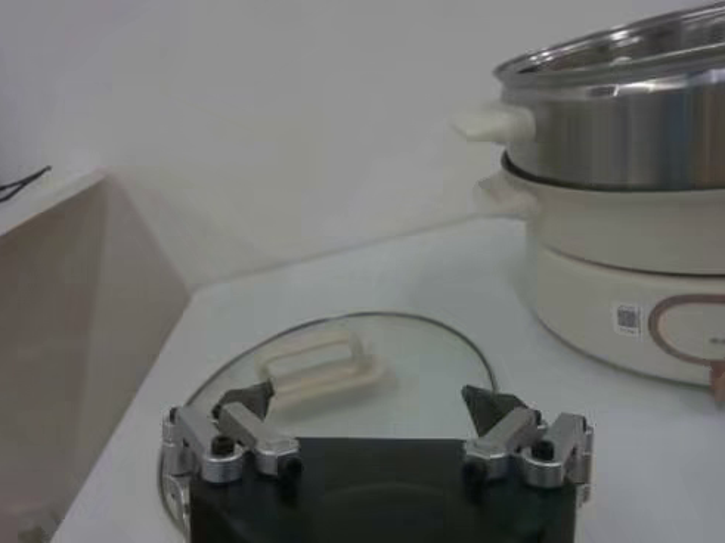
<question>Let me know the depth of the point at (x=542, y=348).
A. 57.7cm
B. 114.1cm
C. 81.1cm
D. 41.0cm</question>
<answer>D</answer>
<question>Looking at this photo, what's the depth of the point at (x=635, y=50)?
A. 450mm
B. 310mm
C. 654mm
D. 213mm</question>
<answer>A</answer>
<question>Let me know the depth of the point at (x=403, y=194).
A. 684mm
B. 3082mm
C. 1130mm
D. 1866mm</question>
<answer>A</answer>
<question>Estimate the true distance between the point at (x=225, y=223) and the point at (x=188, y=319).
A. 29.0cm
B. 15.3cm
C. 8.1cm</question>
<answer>B</answer>
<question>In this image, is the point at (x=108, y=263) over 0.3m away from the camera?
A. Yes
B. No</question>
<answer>A</answer>
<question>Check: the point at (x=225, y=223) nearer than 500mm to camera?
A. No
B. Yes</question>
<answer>A</answer>
